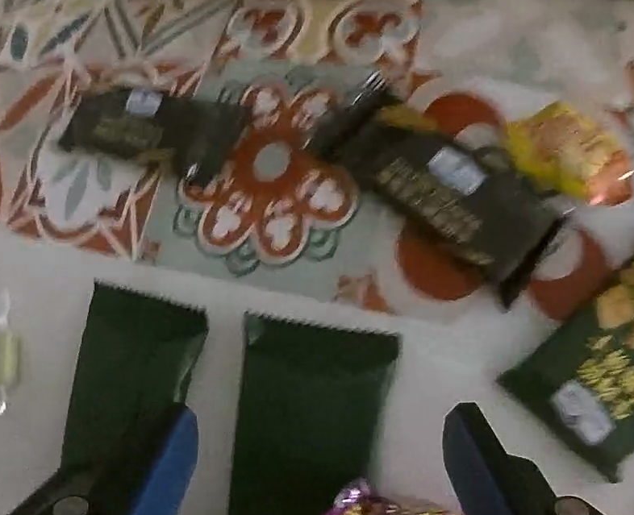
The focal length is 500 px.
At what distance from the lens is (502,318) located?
0.153 meters

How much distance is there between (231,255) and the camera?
0.180 meters

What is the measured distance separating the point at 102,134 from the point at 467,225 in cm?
15.5

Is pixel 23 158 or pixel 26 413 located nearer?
pixel 26 413

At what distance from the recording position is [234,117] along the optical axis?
192 millimetres

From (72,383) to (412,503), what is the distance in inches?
5.39

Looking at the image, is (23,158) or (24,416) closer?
(24,416)

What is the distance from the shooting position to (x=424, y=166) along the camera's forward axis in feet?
0.538

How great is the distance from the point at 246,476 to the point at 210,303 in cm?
6.3

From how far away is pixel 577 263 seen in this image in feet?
0.503

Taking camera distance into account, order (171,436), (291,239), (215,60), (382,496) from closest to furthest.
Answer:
1. (171,436)
2. (382,496)
3. (291,239)
4. (215,60)

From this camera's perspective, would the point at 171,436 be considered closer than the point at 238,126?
Yes

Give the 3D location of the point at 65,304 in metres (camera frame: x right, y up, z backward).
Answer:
(-0.106, -0.019, -0.190)

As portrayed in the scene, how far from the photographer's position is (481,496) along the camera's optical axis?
86 mm

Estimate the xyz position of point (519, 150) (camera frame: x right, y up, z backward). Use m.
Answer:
(0.068, 0.037, -0.156)

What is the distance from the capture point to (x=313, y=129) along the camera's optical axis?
7.42 inches

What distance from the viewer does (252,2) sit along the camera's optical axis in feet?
0.719

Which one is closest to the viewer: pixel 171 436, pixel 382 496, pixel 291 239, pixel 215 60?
pixel 171 436

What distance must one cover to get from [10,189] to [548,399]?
254mm

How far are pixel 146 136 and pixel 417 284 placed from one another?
123mm

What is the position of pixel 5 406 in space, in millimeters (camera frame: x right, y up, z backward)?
(-138, -64, -182)

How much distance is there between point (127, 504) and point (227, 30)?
0.208 m

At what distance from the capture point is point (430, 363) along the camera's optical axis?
15.4 cm
